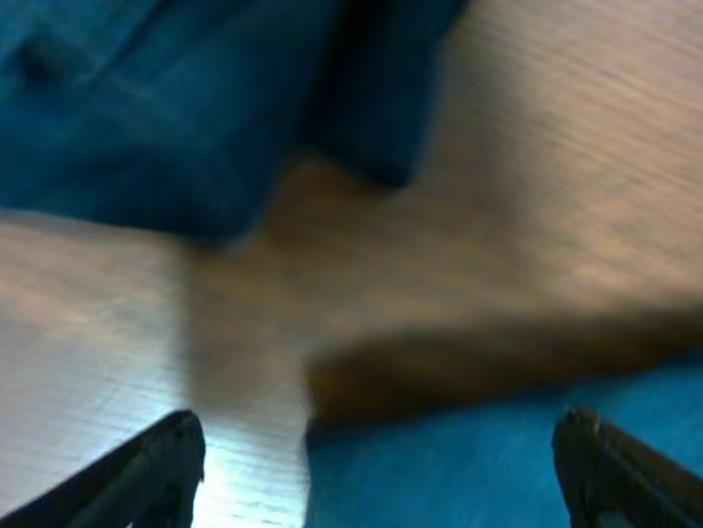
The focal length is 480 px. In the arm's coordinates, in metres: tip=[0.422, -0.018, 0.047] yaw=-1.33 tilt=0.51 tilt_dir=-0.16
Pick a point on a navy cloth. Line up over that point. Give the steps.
Navy cloth: pixel (40, 141)
Going straight down, the gripper lands at: (339, 372)
Gap right in the image: about -0.074 m
Gap up in the image: about 0.063 m
Image right, in the arm's axes = (cos(yaw), sin(yaw)) = (cos(-1.33), sin(-1.33)) = (0.238, -0.971)
Image up, in the arm's axes = (-sin(yaw), cos(yaw)) = (0.971, 0.238)
Move = gap right * image right + gap up * image up = -0.074 * (0.238, -0.971) + 0.063 * (0.971, 0.238) = (0.044, 0.087) m
New position = tip + move = (0.422, -0.018) + (0.044, 0.087) = (0.466, 0.069) m
Length of the move = sqrt(0.044^2 + 0.087^2) = 0.097 m
Lined up to begin with (within 0.02 m)? 0.097 >= 0.02, so no
